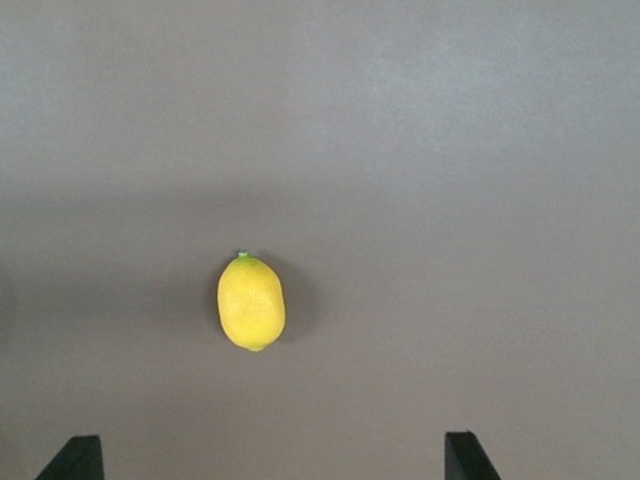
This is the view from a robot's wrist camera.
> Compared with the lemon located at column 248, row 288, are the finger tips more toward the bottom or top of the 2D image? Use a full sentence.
The finger tips are nearer the bottom of the 2D image than the lemon located at column 248, row 288.
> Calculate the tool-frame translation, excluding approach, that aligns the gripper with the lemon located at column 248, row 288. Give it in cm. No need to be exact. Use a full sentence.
The sideways and vertical offset from the gripper's axis to the lemon located at column 248, row 288 is 4 cm left and 3 cm down.
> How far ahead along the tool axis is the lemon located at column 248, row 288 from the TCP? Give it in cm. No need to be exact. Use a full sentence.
Ignoring sideways offset, the lemon located at column 248, row 288 is ahead of the fingertips along the approach axis by 36 cm.
